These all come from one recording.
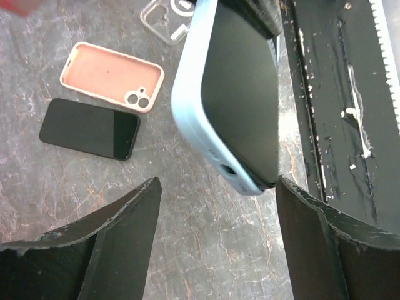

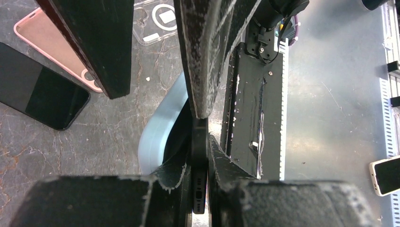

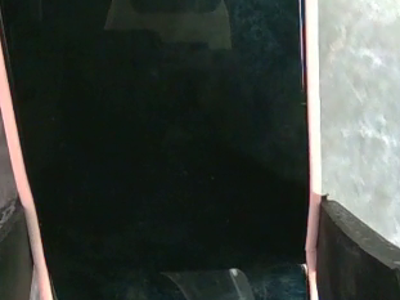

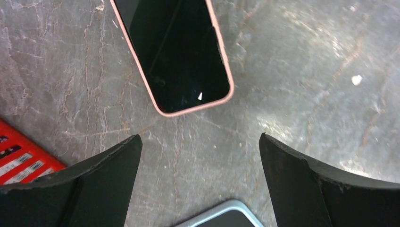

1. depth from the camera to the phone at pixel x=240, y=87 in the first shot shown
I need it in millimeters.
about 120 millimetres
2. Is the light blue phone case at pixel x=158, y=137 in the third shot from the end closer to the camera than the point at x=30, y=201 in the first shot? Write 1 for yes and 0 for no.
1
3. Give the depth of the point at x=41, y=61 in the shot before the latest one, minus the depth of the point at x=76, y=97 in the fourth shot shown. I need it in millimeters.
-90 millimetres
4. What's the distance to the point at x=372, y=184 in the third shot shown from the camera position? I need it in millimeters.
about 172 millimetres
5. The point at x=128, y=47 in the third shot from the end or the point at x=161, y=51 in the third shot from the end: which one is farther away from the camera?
the point at x=161, y=51 in the third shot from the end
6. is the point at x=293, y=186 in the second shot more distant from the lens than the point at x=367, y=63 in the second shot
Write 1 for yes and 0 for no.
0
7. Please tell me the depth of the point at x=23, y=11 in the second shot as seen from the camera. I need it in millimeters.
about 309 millimetres
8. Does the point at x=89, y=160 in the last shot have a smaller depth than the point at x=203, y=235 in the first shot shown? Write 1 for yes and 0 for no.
1
